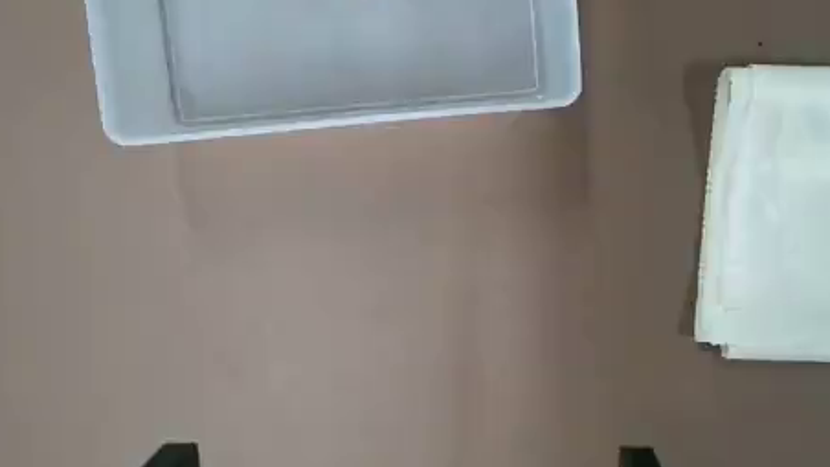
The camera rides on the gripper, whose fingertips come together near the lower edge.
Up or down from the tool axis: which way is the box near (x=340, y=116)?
Go up.
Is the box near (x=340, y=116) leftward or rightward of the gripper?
That's left.
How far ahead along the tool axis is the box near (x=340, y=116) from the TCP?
The box near (x=340, y=116) is 350 mm ahead.
